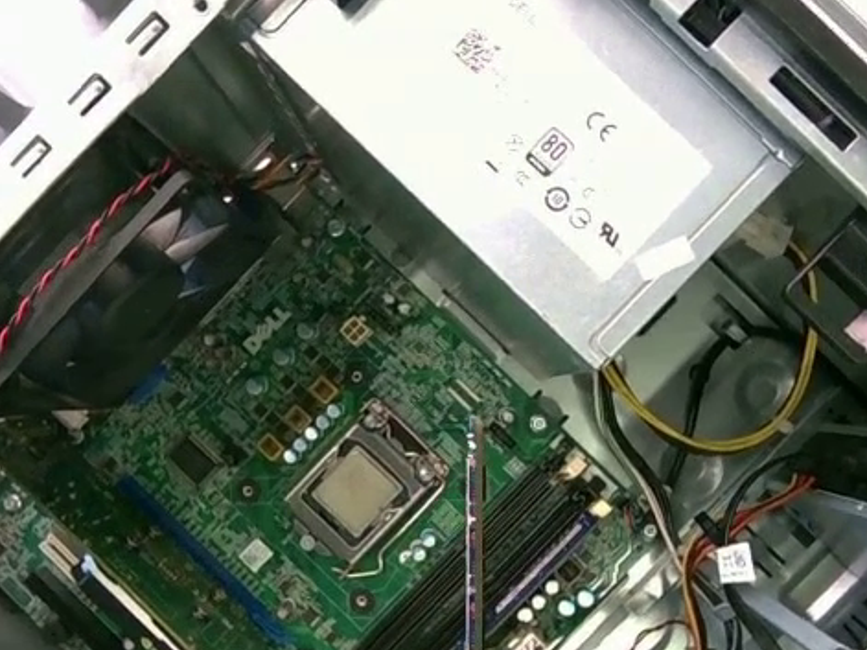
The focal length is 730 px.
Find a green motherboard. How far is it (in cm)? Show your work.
Location: (264, 507)
Edge pixels: (63, 642), (517, 387)
Size in pixels = √((517 − 63)² + (642 − 387)²) = 521 px
Physical size ≈ 25.0 cm
Distance = focal length × physical size / size in pixels = 730 × 25.0 / 521 = 35.0 cm
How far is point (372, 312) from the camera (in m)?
0.34
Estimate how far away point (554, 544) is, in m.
0.33
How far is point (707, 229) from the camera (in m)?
0.20
